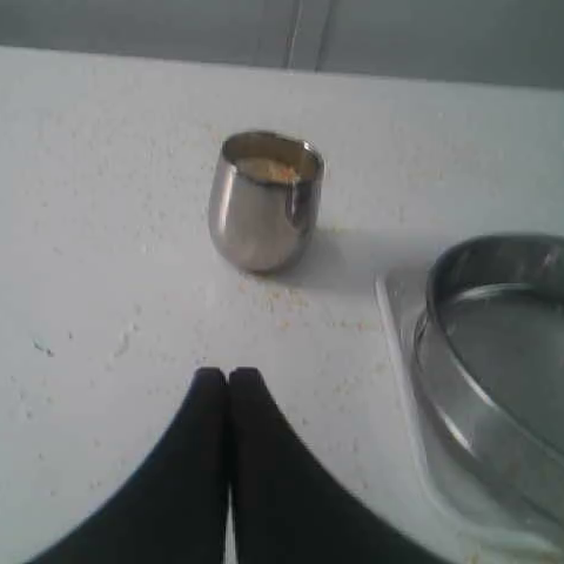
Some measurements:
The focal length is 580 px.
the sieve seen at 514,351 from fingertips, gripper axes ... right 174 mm, down 103 mm, forward 203 mm
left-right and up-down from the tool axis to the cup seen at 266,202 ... right 27 mm, down 21 mm
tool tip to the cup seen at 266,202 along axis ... 240 mm
